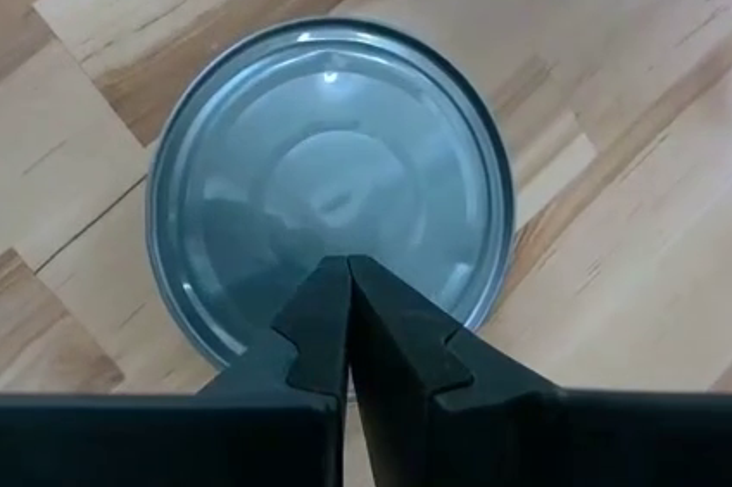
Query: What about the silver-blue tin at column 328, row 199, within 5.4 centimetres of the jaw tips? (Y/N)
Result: Y
